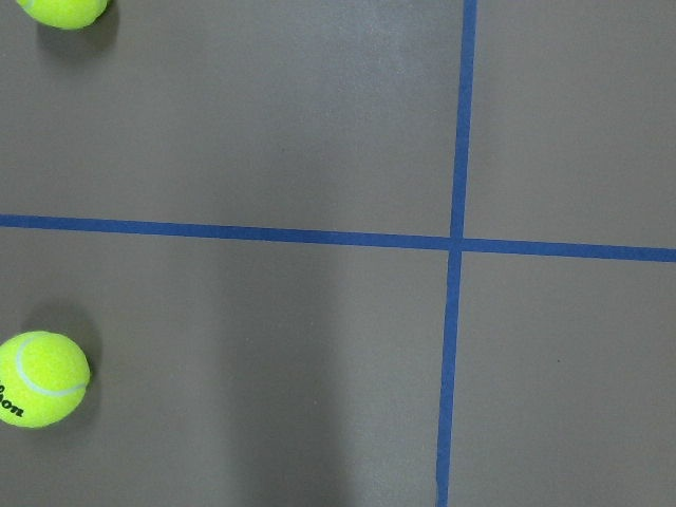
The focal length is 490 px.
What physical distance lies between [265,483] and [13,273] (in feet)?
0.876

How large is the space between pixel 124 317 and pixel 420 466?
0.862 ft

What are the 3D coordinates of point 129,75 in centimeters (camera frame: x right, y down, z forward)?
(-16.8, -14.2, 39.1)

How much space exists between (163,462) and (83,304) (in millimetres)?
142

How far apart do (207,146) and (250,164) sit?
38 millimetres

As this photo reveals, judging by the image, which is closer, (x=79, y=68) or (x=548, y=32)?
(x=548, y=32)

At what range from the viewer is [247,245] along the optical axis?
385mm

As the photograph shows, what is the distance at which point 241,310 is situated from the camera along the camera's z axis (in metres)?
0.386

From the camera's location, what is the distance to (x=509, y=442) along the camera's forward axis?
1.224 ft

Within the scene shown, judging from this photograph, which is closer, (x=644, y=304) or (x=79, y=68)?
(x=644, y=304)

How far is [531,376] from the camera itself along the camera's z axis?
0.372 metres

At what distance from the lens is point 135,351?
1.284ft

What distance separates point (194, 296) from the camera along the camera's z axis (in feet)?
1.274

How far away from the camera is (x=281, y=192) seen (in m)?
0.383

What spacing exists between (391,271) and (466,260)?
0.058 meters

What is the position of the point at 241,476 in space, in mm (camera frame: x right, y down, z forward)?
(-77, 179, 387)

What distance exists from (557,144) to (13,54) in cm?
44.1

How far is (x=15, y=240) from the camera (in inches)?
15.65

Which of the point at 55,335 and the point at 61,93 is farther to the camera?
the point at 61,93

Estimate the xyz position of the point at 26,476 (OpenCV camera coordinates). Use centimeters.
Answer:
(-25.6, 18.5, 39.8)

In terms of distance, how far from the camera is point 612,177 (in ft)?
1.204
